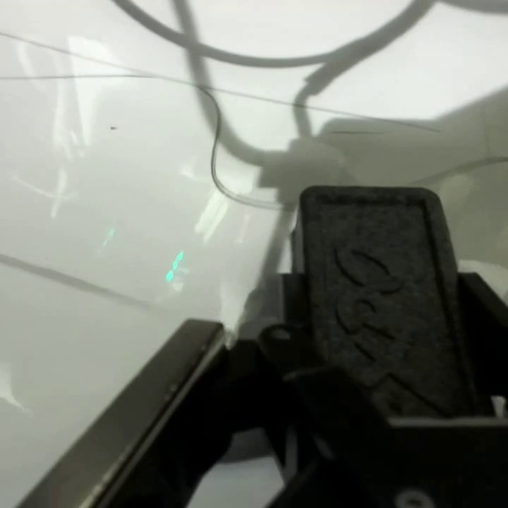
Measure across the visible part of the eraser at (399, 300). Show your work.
Real size ≈ 4.6 cm
Endpoints: (310, 323), (456, 287)
Apparent size = sqrt((456 - 310)^2 + (323 - 287)^2) = 150 px
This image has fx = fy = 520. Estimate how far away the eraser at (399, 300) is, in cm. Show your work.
Depth = focal length * real size / apparent size = 520 * 4.6 / 150 = 15.9 cm
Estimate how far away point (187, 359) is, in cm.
11.1
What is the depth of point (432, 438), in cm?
9.2
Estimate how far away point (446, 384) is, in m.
0.14
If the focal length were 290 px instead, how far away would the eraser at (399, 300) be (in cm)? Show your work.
Depth = focal length * real size / apparent size = 290 * 4.6 / 150 = 8.9 cm
